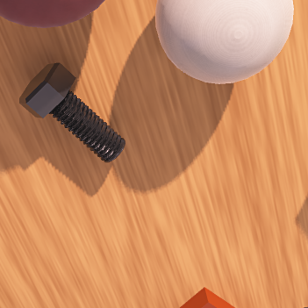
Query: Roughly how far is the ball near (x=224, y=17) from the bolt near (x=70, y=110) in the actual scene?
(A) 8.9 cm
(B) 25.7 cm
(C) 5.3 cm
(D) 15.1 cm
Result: (A) 8.9 cm
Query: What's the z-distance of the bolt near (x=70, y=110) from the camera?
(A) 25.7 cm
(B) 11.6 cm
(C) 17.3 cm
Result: (A) 25.7 cm
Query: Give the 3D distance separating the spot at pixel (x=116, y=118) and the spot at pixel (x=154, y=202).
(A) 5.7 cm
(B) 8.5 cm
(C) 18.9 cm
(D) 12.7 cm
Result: (A) 5.7 cm
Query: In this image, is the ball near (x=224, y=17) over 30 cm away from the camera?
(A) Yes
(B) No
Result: (B) No
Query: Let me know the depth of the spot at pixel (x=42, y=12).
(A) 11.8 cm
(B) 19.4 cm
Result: (B) 19.4 cm
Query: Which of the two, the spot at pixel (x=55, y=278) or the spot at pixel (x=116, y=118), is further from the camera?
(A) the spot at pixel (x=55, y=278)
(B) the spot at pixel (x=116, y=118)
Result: (A) the spot at pixel (x=55, y=278)
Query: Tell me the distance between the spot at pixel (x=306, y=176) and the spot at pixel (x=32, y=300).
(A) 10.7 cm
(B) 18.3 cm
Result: (B) 18.3 cm
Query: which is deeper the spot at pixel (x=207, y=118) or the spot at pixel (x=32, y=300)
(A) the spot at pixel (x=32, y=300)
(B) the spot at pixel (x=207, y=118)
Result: (A) the spot at pixel (x=32, y=300)
